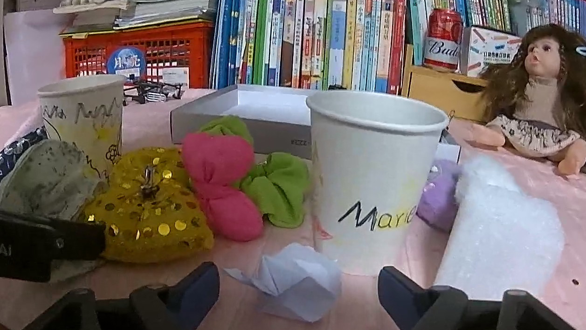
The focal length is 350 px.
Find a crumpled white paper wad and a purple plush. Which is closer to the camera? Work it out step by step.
Crumpled white paper wad: pixel (294, 279), depth ~ 14.5 cm
Purple plush: pixel (439, 189), depth ~ 24.3 cm
Comparison: 14.5 < 24.3
Closer: crumpled white paper wad
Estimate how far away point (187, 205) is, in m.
0.186
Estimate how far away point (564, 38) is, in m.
0.392
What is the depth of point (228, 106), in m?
0.519
